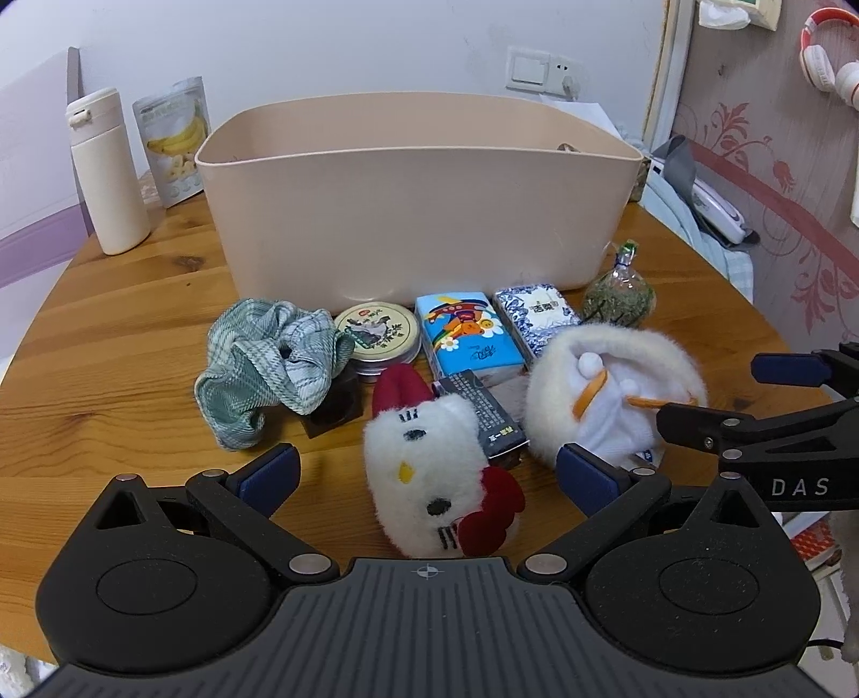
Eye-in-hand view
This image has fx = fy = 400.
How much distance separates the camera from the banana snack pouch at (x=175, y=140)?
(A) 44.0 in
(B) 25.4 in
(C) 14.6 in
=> C
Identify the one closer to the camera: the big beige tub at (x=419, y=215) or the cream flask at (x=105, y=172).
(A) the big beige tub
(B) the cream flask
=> A
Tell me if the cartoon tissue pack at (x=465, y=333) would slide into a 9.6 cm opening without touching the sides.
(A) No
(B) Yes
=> B
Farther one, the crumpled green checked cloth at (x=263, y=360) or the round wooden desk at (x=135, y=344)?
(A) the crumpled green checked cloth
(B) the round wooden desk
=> B
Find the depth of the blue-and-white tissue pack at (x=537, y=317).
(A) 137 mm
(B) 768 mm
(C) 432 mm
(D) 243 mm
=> D
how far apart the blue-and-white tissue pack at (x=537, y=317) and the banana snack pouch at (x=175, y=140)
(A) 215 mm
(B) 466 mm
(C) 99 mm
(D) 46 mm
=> B
